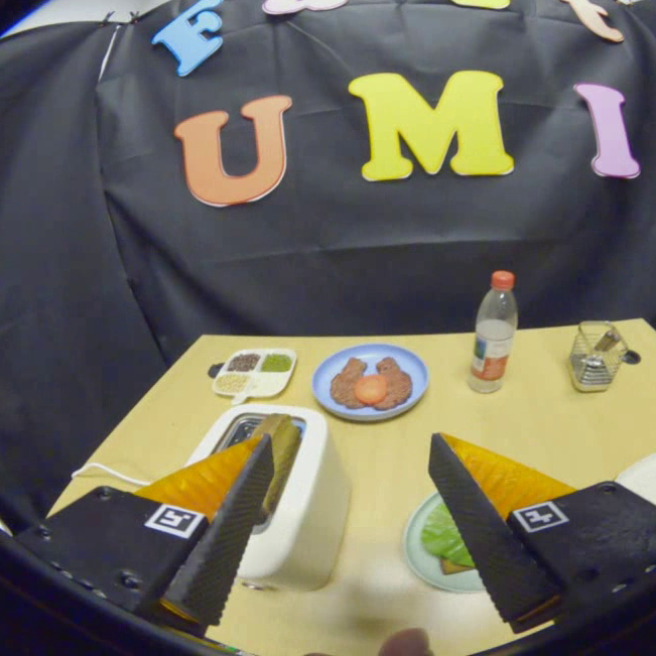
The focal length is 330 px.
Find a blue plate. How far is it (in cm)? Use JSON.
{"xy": [368, 352], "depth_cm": 64.5}
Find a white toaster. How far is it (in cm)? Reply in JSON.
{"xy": [314, 486], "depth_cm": 22.3}
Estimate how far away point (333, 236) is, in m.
0.772
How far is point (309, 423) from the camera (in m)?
0.290
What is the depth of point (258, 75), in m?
0.595
